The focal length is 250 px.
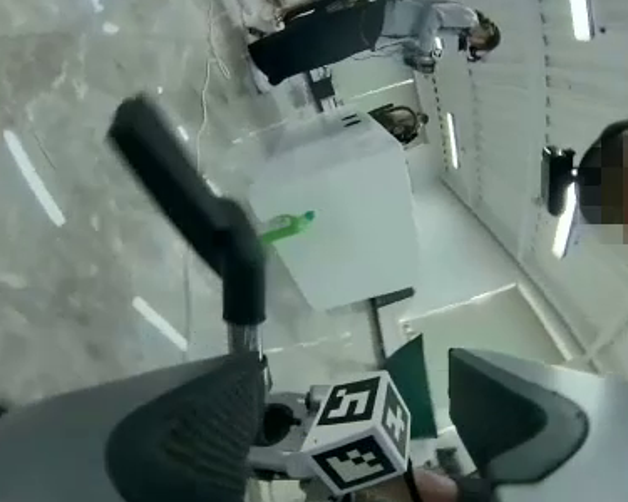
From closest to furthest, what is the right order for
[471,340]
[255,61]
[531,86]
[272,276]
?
[272,276] < [255,61] < [531,86] < [471,340]

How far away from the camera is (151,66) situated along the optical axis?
1.679 feet

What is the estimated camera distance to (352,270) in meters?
1.051

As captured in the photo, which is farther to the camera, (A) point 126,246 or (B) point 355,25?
(B) point 355,25

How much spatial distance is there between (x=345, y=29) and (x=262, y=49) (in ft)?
1.577

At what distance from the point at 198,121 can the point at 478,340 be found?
3959 mm

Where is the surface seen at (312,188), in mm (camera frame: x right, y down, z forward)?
(-8, -208, 825)

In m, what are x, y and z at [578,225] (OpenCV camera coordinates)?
(3.012, -0.260, 1.964)

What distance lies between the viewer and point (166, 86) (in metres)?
0.565

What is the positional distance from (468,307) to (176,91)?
417.3 cm

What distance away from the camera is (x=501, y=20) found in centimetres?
185.7

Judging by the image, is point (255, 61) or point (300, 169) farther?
point (255, 61)

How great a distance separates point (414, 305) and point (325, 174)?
3.627 m

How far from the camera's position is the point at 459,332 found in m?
3.273

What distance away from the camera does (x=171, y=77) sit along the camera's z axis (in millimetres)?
591

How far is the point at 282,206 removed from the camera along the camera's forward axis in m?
0.876

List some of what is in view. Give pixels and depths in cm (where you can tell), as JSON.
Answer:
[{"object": "green bottle", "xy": [287, 225], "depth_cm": 74.1}, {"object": "white table", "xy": [340, 203], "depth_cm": 85.2}, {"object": "nozzle", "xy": [183, 186]}]

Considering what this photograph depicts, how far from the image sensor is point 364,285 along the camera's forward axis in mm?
1109
